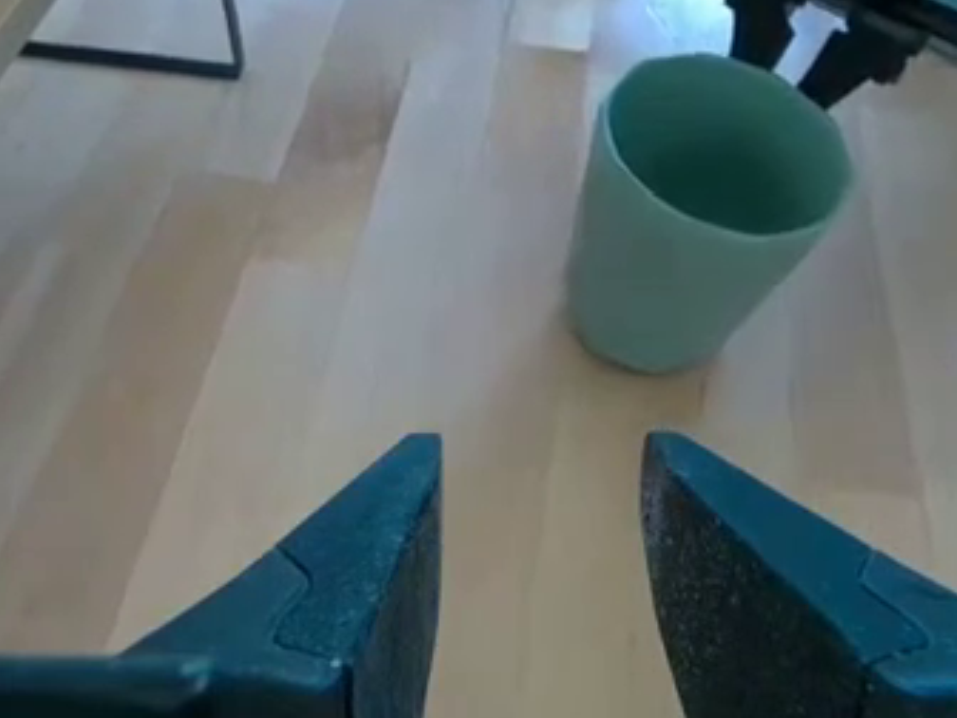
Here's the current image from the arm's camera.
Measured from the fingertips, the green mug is 0.29 meters away.
